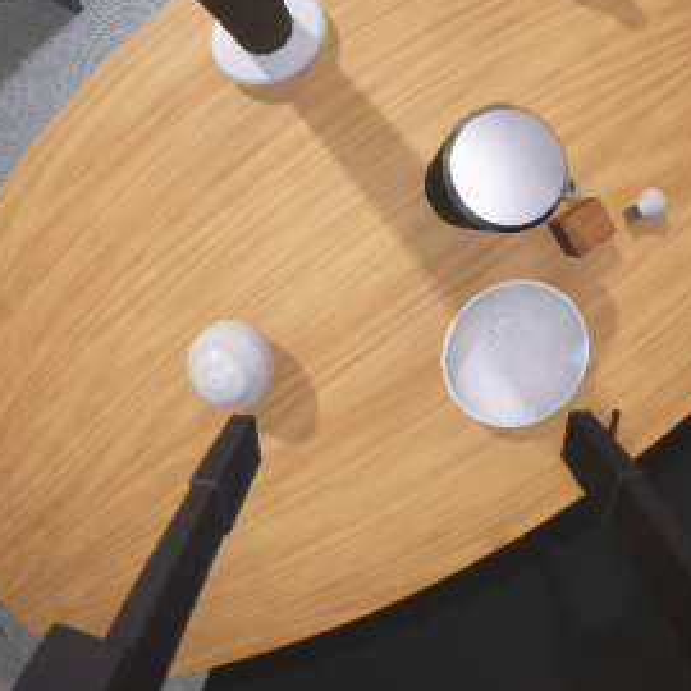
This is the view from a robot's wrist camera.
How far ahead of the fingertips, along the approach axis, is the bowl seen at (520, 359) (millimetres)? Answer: 192 mm
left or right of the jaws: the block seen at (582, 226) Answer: right
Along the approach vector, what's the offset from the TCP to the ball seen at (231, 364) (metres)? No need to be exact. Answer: 0.14 m
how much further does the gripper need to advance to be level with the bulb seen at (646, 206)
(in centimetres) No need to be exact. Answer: 18 cm
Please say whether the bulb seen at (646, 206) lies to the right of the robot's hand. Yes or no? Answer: yes
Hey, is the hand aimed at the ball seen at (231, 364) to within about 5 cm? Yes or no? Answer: no
